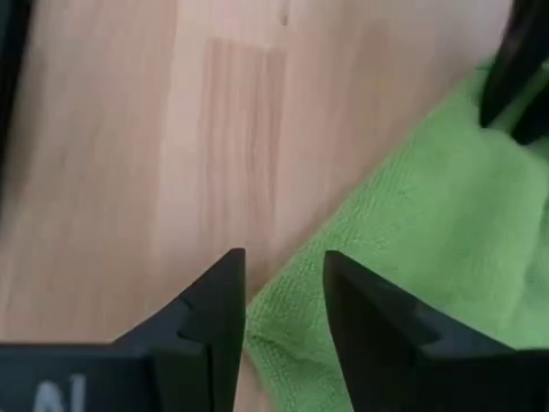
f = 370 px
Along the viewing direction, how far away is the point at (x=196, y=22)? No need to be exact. approximately 6 in
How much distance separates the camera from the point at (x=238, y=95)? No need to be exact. approximately 6 in
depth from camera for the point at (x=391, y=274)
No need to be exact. approximately 6 in
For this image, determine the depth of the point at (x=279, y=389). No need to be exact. approximately 5 in
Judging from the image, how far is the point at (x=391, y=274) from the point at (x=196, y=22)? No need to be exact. approximately 5 in
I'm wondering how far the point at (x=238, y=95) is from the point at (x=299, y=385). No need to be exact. approximately 5 in
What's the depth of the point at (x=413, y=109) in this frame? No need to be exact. approximately 7 in
